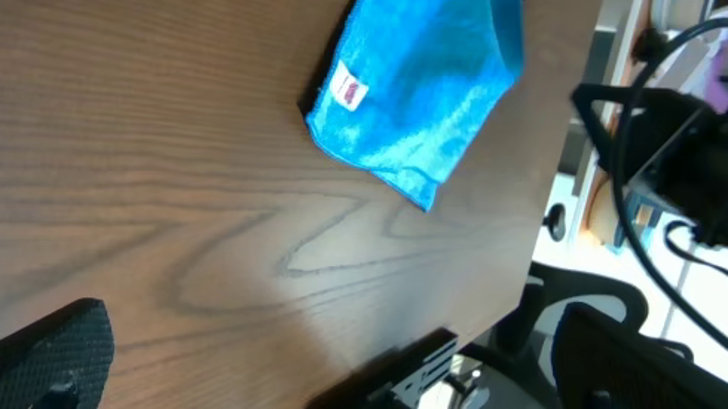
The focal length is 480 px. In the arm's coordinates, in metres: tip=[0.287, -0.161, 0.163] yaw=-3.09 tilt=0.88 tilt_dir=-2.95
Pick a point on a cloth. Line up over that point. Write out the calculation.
Cloth: at (428, 55)
Going straight down, the gripper lands at: (1, 140)
Offset right in the image ≈ 0.308 m
Offset up in the image ≈ 0.004 m
Image right, in the arm's axes = (cos(yaw), sin(yaw)) = (cos(-3.09), sin(-3.09)) = (-0.999, -0.052)
Image up, in the arm's axes = (-sin(yaw), cos(yaw)) = (0.052, -0.999)
Move = offset right * image right + offset up * image up = 0.308 * (-0.999, -0.052) + 0.004 * (0.052, -0.999) = (-0.307, -0.020) m
Target = tip + move = (0.287, -0.161) + (-0.307, -0.020) = (-0.020, -0.181) m
Distance to move = sqrt((-0.307)^2 + (-0.020)^2) = 0.308 m
Lined up already (within 0.02 m)? 0.308 >= 0.02, so no
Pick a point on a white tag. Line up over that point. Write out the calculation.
White tag: at (348, 91)
Going straight down, the gripper lands at: (1, 140)
Offset right in the image ≈ 0.213 m
Offset up in the image ≈ -0.012 m, ignoring height (the point only appears above the landing spot because of the viewpoint)
Image right, in the arm's axes = (cos(yaw), sin(yaw)) = (cos(-3.09), sin(-3.09)) = (-0.999, -0.052)
Image up, in the arm's axes = (-sin(yaw), cos(yaw)) = (0.052, -0.999)
Move = offset right * image right + offset up * image up = 0.213 * (-0.999, -0.052) + (-0.012) * (0.052, -0.999) = (-0.213, 0.001) m
Target = tip + move = (0.287, -0.161) + (-0.213, 0.001) = (0.074, -0.160) m
Distance to move = sqrt((-0.213)^2 + 0.001^2) = 0.213 m
Lined up already (within 0.02 m)? 0.213 >= 0.02, so no
